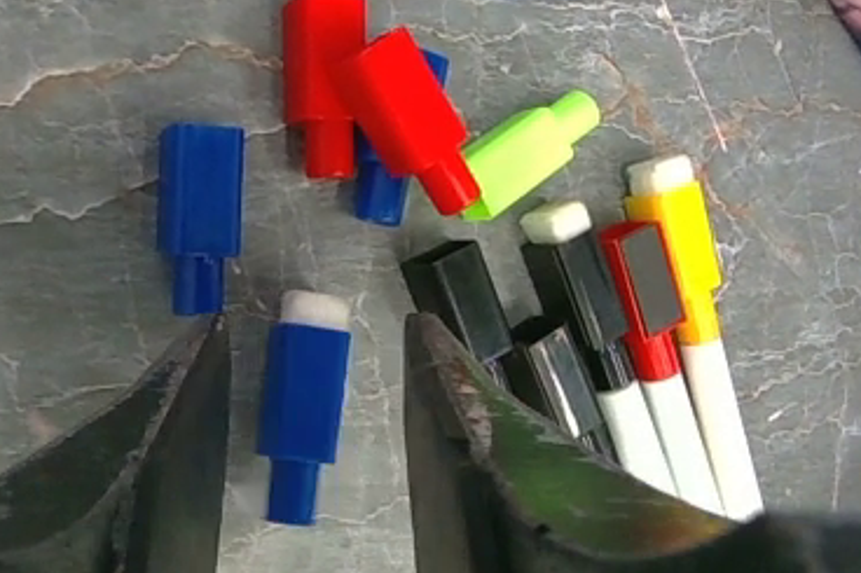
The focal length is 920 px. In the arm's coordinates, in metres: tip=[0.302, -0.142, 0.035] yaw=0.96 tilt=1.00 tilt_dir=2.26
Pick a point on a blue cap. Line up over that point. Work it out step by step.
Blue cap: pixel (200, 232)
Going straight down, the gripper lands at: (288, 332)
Gap right in the picture ≈ -0.016 m
Gap up in the picture ≈ 0.017 m
Picture right, in the arm's axes = (cos(yaw), sin(yaw)) = (cos(0.96), sin(0.96)) = (0.574, 0.819)
Picture up, in the arm's axes = (-sin(yaw), cos(yaw)) = (-0.819, 0.574)
Move = gap right * picture right + gap up * picture up = -0.016 * (0.574, 0.819) + 0.017 * (-0.819, 0.574) = (-0.023, -0.003) m
Target = tip + move = (0.302, -0.142) + (-0.023, -0.003) = (0.279, -0.145) m
Length of the move = sqrt((-0.023)^2 + (-0.003)^2) = 0.023 m
Already lined up (within 0.02 m)? 0.023 >= 0.02, so no
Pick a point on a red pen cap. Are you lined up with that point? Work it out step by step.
Red pen cap: pixel (635, 253)
Going straight down, the gripper lands at: (288, 332)
Gap right in the picture ≈ 0.076 m
Gap up in the picture ≈ 0.014 m
Picture right, in the arm's axes = (cos(yaw), sin(yaw)) = (cos(0.96), sin(0.96)) = (0.574, 0.819)
Picture up, in the arm's axes = (-sin(yaw), cos(yaw)) = (-0.819, 0.574)
Move = gap right * picture right + gap up * picture up = 0.076 * (0.574, 0.819) + 0.014 * (-0.819, 0.574) = (0.032, 0.070) m
Target = tip + move = (0.302, -0.142) + (0.032, 0.070) = (0.334, -0.072) m
Length of the move = sqrt(0.032^2 + 0.070^2) = 0.077 m
Lined up (within 0.02 m)? 0.077 >= 0.02, so no
